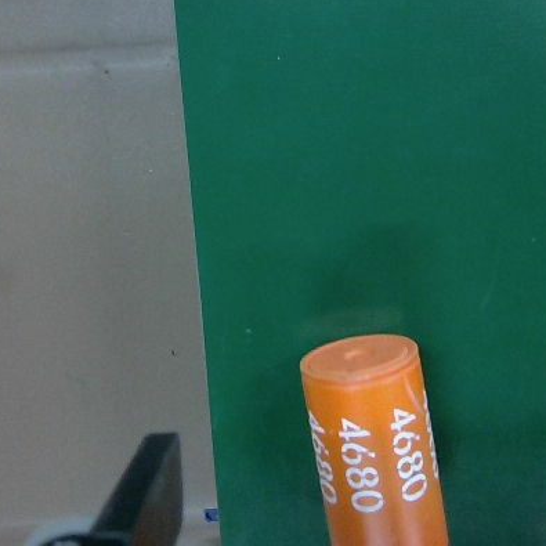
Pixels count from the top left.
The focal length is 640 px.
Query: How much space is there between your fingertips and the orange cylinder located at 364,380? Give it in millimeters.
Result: 53 millimeters, roughly.
